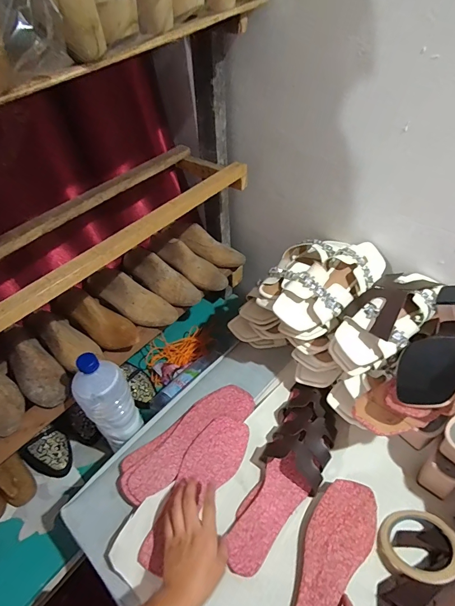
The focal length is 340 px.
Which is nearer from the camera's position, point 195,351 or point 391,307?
point 391,307

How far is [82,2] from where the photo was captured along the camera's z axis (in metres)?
0.342

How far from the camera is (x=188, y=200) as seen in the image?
2.085 ft

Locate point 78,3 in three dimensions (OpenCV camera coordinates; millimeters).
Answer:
(-147, -295, 339)

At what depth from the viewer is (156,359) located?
2.978ft

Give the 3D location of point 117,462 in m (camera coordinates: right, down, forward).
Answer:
(-0.192, 0.279, 0.603)

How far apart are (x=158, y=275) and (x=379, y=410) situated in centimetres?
52.9

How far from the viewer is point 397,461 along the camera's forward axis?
588 millimetres

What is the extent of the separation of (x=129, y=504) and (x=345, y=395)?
399mm

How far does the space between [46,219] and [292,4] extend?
55.0 centimetres

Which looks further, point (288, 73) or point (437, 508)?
point (288, 73)

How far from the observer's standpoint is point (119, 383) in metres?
0.587

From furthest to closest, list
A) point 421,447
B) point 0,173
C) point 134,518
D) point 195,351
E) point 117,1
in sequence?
point 195,351
point 0,173
point 421,447
point 134,518
point 117,1

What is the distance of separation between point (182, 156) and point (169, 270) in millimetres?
260

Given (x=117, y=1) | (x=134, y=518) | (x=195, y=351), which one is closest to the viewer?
(x=117, y=1)

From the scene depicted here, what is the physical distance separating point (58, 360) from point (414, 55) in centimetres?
77.1

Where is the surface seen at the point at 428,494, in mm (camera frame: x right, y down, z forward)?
(321, 306, 548)

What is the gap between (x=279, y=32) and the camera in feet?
1.976

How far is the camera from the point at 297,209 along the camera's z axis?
0.781m

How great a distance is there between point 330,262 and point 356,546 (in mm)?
454

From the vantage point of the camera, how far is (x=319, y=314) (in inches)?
22.61

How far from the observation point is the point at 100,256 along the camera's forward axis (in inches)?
20.86
